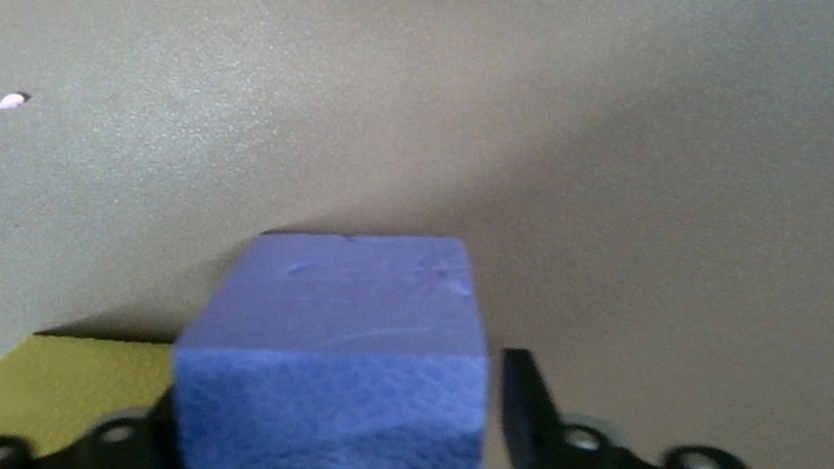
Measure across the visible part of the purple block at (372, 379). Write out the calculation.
Actual size ≈ 5.8 cm
Edge pixels: (175, 378), (485, 381)
Apparent size = sqrt((485 - 175)^2 + (381 - 378)^2) = 310 px
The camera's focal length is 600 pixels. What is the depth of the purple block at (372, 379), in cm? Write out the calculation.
Depth = focal length * actual size / apparent size = 600 * 5.8 / 310 = 11.2 cm
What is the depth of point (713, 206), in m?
0.165
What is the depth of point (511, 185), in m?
0.165
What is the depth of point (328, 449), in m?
0.114
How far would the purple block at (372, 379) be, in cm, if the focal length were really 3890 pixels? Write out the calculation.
Depth = focal length * actual size / apparent size = 3890 * 5.8 / 310 = 72.8 cm
